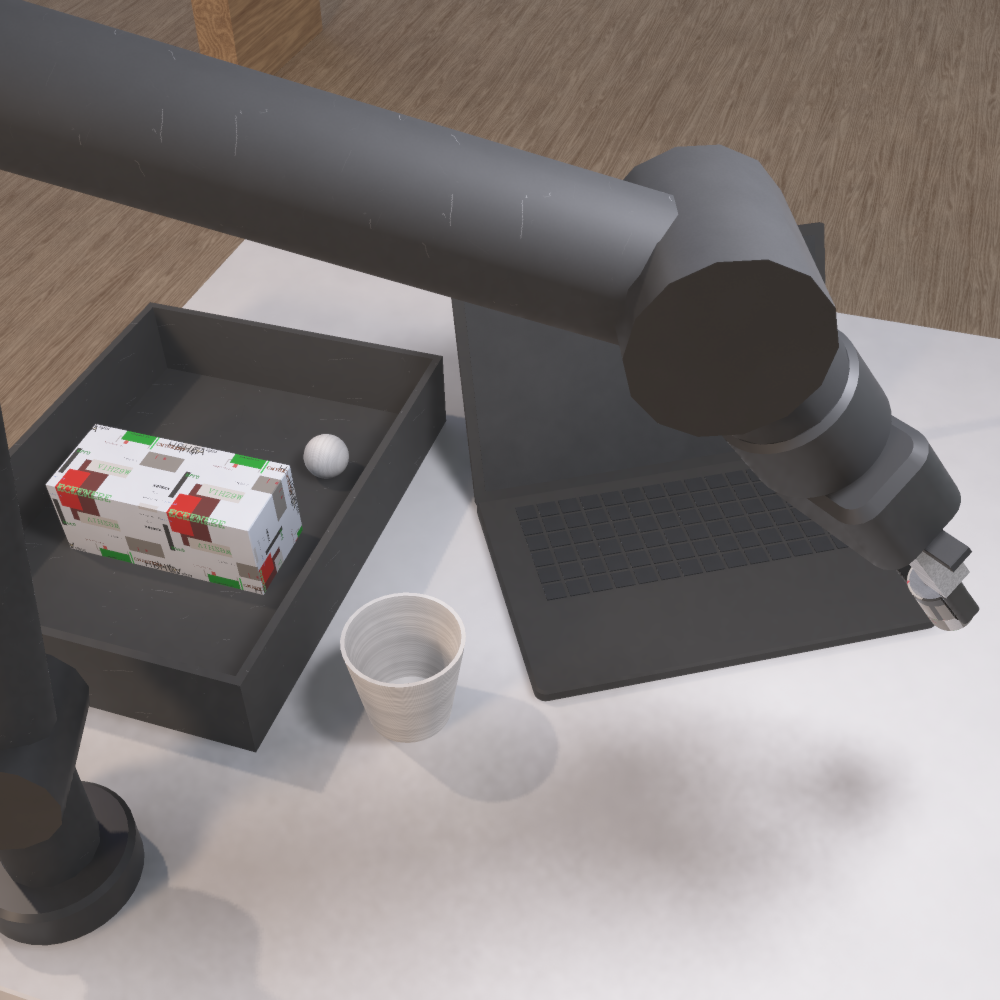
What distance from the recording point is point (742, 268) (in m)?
0.43

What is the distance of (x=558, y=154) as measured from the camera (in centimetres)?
306.2

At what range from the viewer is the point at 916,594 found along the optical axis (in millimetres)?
676

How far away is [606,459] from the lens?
1087 millimetres

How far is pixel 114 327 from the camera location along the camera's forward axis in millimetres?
2534

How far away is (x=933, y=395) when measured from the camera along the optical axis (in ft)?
3.93

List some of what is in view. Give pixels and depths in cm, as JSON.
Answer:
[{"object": "box", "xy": [177, 507], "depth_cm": 97.8}, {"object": "ball", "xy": [326, 456], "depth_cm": 108.8}]

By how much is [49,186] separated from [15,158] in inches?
108.50

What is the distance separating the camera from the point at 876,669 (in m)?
0.95

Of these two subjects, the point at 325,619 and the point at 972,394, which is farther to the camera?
the point at 972,394

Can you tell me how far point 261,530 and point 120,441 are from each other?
157 millimetres

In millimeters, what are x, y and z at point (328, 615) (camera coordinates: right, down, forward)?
(-135, 91, 984)

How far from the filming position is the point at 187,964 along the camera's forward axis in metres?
0.78

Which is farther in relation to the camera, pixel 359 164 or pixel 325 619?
pixel 325 619

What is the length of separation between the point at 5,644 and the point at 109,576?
1.288ft

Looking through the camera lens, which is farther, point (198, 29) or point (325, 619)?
point (198, 29)

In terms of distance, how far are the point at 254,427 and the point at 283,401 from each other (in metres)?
0.04

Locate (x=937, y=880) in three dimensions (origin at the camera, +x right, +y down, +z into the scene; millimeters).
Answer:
(286, 249, 816)
